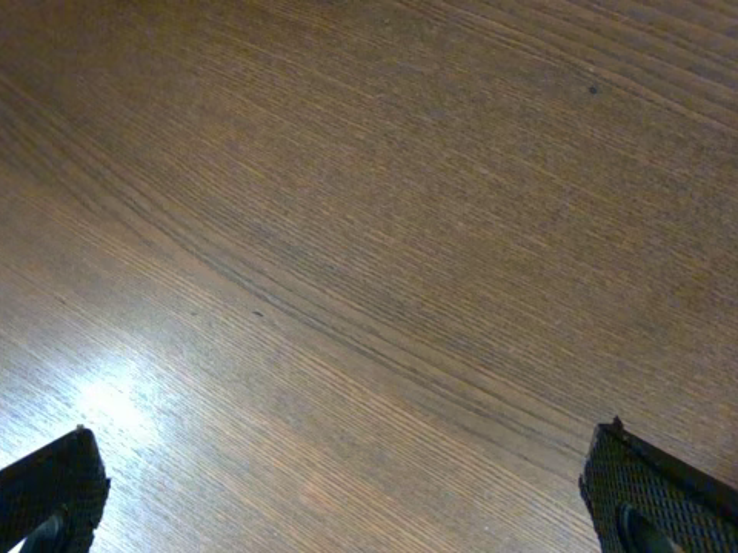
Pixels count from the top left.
Input: So how far away from us is the spot at column 435, row 407 in this picture, in cm? Number only.
Output: 24.7
Input: Find the depth of the spot at column 666, row 194. Use cm. Number only.
Output: 22.1
Input: Estimate the camera's range to the spot at column 488, row 252. Use cm. Number only.
Output: 23.9
Input: I need the actual distance from the spot at column 617, row 301 to the spot at column 435, row 407, not the on-screen one. Use cm. Number only.
Output: 9.7
Input: Could you estimate how far the spot at column 277, row 42 is from the camera, in cm? Number only.
Output: 26.2
Input: How far is the spot at column 617, row 301 from me, looking through this camera, in cm? Number only.
Output: 22.6
Input: Is the spot at column 575, row 363 out past 12 centimeters from the camera?
Output: Yes
Input: Now find how far the spot at column 666, row 194 is from the spot at column 488, row 252. Use cm. Number only.
Output: 7.9
